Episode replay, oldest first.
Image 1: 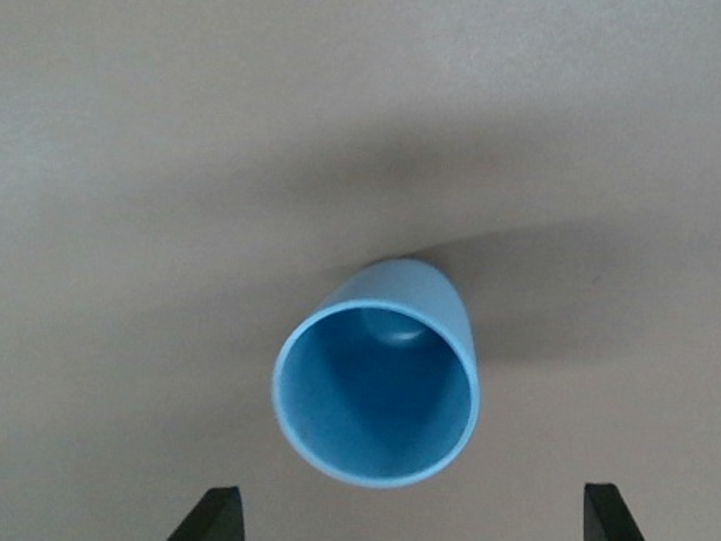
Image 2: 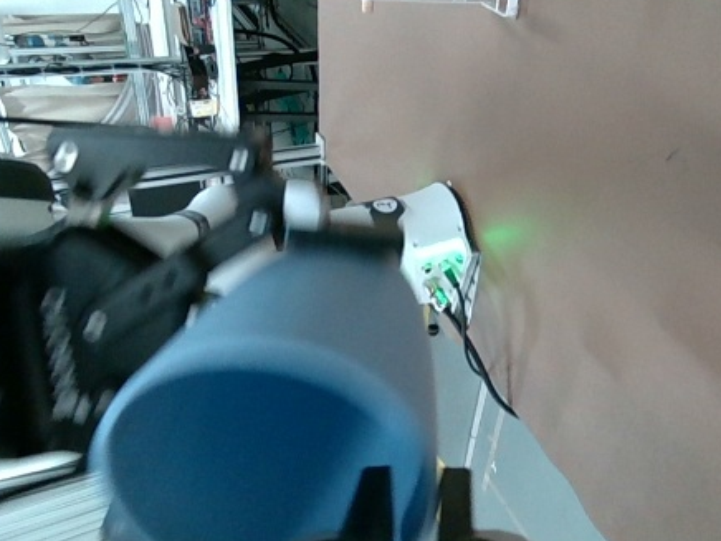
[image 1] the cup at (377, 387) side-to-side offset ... left: 1.0 in
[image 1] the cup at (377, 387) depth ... 12.4 in
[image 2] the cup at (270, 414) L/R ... left
